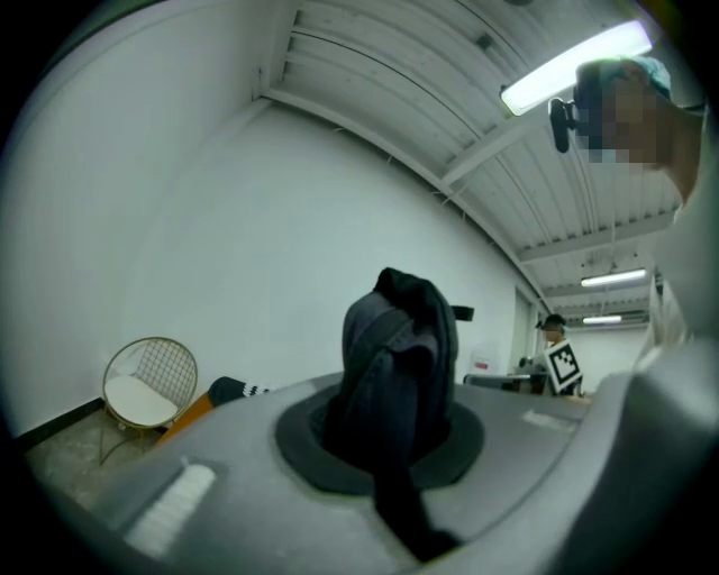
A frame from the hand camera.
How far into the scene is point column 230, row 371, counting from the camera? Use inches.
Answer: About 33.4 in
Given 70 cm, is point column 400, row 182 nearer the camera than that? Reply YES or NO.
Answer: NO
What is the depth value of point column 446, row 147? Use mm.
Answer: About 1325 mm
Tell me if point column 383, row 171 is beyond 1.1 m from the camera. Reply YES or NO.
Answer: YES
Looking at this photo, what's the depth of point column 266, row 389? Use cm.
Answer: About 93.0 cm
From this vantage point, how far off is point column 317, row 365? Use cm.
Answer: About 109.2 cm
